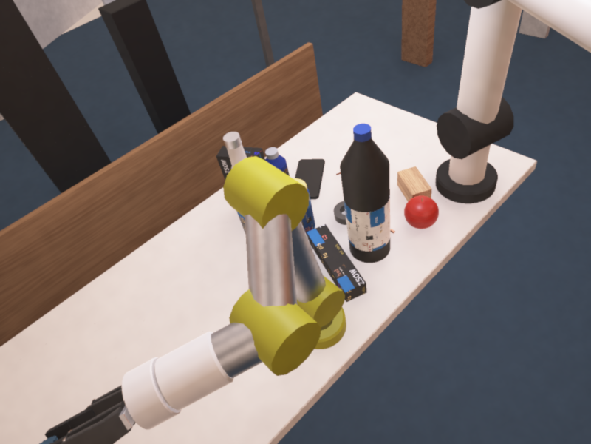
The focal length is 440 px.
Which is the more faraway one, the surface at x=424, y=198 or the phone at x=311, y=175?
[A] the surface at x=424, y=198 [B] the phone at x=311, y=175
[B]
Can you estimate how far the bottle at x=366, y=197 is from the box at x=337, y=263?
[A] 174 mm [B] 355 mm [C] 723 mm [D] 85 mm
[A]
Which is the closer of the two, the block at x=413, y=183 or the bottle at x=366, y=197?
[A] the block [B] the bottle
[B]
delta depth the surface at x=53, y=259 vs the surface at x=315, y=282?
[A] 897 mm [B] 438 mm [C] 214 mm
[B]
